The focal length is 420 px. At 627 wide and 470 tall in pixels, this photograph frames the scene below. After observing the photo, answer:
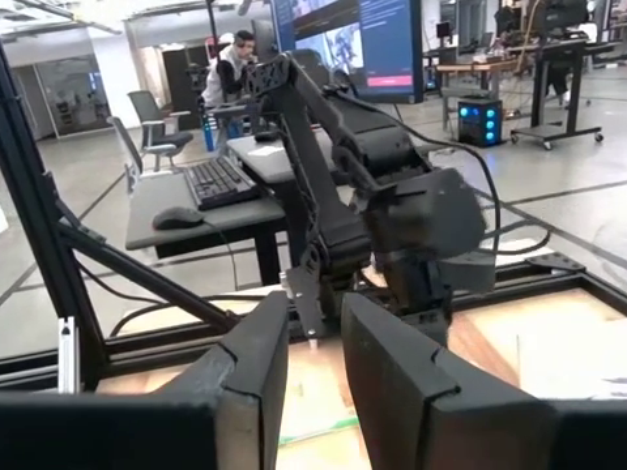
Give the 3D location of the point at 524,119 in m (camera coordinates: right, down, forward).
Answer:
(2.406, -1.328, 5.084)

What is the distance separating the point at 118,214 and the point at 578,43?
443.3cm

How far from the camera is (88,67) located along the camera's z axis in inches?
193.24

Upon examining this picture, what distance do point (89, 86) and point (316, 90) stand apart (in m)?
5.530

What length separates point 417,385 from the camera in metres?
0.065

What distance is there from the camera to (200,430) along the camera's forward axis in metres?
0.035

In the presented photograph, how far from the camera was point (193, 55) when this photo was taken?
491.5cm

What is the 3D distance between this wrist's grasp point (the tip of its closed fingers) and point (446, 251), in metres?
0.271

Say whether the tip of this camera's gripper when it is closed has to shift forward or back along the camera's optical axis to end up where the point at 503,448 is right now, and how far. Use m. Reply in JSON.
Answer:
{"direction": "back", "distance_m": 0.064}

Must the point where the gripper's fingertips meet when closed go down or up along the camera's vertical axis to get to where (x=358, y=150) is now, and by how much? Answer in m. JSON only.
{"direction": "up", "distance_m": 0.100}

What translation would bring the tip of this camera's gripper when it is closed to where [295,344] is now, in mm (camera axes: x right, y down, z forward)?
(-27, 138, 500)

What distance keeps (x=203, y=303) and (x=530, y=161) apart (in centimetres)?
417.8

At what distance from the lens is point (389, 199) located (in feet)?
1.327

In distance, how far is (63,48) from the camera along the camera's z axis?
189.16 inches

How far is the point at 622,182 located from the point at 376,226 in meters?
3.694

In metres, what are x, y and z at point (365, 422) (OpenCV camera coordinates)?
(0.010, 0.039, 0.088)

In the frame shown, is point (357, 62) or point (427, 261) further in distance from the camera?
point (357, 62)

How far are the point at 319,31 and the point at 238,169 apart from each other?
1.384 feet

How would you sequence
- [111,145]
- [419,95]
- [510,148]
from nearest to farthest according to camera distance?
[419,95]
[510,148]
[111,145]

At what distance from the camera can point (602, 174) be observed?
3534 millimetres

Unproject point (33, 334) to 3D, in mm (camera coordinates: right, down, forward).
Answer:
(-1604, 572, 2281)

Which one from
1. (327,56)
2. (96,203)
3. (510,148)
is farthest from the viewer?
(510,148)

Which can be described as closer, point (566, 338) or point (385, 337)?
point (385, 337)

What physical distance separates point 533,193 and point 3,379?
3.510 metres

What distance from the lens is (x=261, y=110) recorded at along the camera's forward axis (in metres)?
0.600

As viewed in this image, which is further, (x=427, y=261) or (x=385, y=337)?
(x=427, y=261)

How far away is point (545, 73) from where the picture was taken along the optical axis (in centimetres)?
429.0
